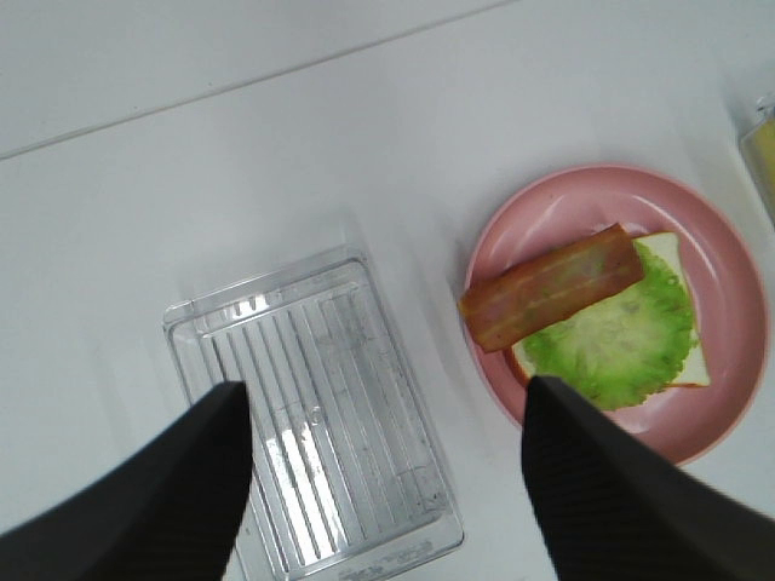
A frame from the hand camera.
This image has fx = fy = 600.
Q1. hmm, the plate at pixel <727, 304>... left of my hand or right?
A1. right

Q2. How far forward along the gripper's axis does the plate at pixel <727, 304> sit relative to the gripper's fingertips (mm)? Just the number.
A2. 283

